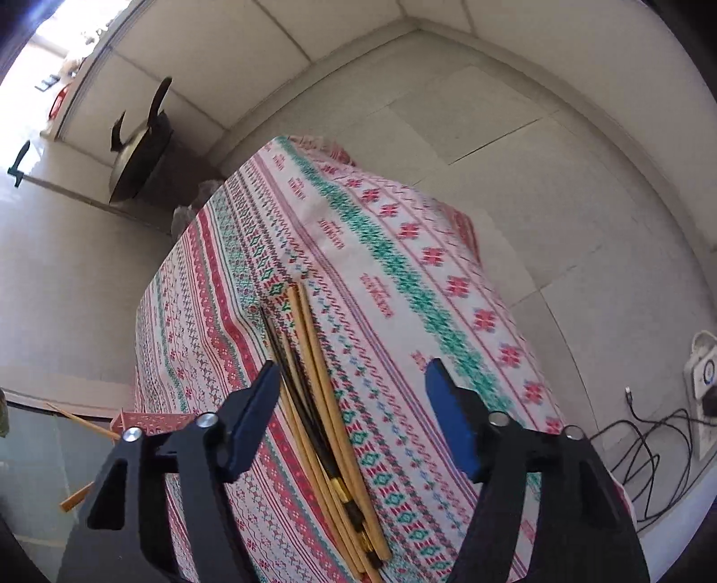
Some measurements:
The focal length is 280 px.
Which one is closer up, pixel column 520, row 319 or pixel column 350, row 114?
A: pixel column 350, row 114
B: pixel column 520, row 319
B
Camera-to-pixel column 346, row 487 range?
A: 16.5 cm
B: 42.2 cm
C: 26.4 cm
A
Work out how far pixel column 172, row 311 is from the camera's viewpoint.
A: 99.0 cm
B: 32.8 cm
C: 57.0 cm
B
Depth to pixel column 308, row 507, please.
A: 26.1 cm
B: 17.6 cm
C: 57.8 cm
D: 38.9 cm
B
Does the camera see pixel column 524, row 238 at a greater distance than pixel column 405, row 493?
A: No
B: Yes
B
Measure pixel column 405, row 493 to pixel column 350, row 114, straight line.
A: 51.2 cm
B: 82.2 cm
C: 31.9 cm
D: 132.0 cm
B
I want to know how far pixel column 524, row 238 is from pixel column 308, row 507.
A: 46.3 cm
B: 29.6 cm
A
